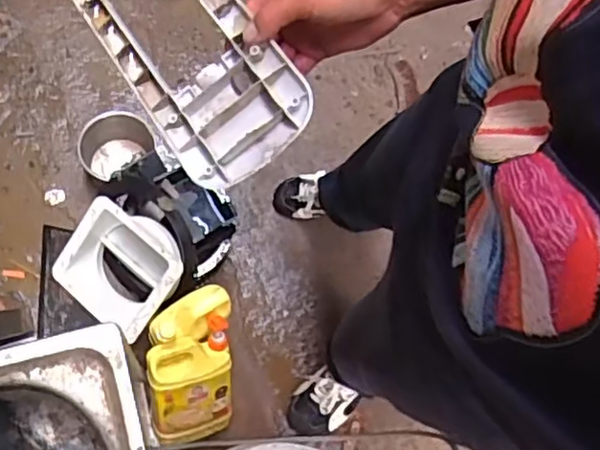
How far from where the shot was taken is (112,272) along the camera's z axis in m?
1.26

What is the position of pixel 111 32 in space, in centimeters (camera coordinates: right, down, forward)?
(-15.6, -15.9, 51.2)

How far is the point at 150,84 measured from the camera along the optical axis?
19.43 inches

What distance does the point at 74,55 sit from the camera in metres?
1.47

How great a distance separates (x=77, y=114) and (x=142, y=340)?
1.944ft

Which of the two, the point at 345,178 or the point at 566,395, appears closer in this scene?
the point at 566,395

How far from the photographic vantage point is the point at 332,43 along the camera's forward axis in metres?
0.50

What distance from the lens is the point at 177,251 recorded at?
114.5 centimetres

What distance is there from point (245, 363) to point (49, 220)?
0.52 m

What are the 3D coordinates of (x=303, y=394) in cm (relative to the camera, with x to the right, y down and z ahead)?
(-0.3, 32.3, 129.5)

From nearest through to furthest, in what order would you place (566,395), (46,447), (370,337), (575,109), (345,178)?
(566,395)
(575,109)
(46,447)
(370,337)
(345,178)

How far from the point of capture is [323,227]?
1448 mm

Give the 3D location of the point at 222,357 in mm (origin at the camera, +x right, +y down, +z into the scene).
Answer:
(-141, 229, 1142)

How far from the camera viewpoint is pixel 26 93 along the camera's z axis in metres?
1.44

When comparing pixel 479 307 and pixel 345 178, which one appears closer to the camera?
pixel 479 307

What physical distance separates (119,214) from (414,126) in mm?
553

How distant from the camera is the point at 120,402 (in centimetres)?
56.7

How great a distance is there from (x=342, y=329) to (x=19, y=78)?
1.01m

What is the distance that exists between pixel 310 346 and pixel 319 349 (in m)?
0.02

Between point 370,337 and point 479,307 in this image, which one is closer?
point 479,307

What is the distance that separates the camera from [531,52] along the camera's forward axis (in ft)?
0.99

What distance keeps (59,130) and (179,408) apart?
2.234 ft

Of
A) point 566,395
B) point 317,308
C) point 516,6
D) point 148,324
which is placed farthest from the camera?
point 317,308
